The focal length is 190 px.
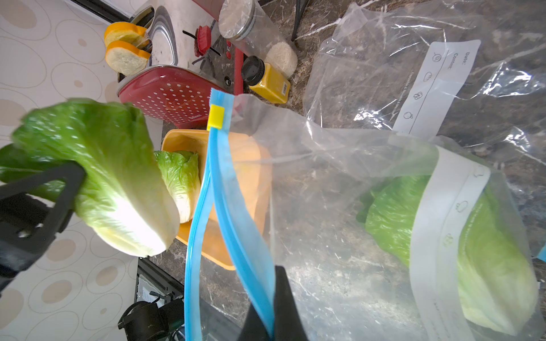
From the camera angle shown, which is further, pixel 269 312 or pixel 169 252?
pixel 169 252

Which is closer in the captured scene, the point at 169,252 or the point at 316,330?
the point at 316,330

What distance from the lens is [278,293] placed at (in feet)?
0.243

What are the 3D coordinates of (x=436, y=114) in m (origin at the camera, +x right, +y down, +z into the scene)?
(0.228, -0.072, 0.264)

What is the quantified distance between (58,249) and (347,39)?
2.891 ft

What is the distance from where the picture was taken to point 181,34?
1.127 feet

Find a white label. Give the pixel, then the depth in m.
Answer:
(442, 85), 0.262 m

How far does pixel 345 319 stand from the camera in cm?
31.6

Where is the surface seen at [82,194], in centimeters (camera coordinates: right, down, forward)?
(-17.6, 2.1, 17.7)

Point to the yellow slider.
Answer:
(215, 117)

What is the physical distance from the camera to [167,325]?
18.55 inches

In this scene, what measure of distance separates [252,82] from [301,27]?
7.04 inches

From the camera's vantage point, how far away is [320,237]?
1.134 ft

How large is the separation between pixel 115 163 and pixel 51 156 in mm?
48

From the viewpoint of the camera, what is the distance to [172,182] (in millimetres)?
467

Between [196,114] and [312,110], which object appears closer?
[312,110]

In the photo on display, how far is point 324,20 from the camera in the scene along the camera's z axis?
36.9cm

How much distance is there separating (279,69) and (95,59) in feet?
1.981

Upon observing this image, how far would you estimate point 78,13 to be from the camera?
541 millimetres
